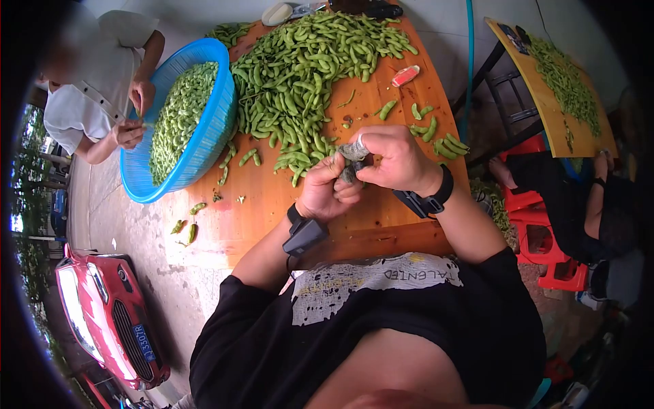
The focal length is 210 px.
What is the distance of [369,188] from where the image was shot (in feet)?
1.267

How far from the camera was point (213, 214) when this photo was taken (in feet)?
1.428

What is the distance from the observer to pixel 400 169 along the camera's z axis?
0.766ft

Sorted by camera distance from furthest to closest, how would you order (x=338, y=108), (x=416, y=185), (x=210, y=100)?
(x=338, y=108) > (x=210, y=100) > (x=416, y=185)

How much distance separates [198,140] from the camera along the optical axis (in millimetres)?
292

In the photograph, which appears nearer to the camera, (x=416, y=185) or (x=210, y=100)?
(x=416, y=185)

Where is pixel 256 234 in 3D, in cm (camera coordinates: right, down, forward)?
(-16.0, 6.8, 41.4)

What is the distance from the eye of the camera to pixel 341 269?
0.289 meters

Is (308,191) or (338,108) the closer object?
(308,191)

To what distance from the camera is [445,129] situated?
1.208 ft

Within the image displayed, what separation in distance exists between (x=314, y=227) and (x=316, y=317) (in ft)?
0.397

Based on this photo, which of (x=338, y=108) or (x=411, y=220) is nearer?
(x=411, y=220)

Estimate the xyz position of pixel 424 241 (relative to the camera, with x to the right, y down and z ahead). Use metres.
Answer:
(0.172, 0.074, 0.361)

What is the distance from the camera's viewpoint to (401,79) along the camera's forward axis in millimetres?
386

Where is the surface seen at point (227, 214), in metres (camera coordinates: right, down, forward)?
(-0.237, 0.027, 0.428)

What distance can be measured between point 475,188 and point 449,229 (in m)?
0.776

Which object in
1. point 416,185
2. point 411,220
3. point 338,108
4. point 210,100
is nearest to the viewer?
point 416,185

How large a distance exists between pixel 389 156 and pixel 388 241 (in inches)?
7.59

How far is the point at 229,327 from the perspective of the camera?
21.3cm

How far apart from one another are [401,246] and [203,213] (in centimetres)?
45.6

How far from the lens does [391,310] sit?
204 millimetres

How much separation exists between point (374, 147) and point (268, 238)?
231 mm

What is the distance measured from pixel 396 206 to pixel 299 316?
256 millimetres
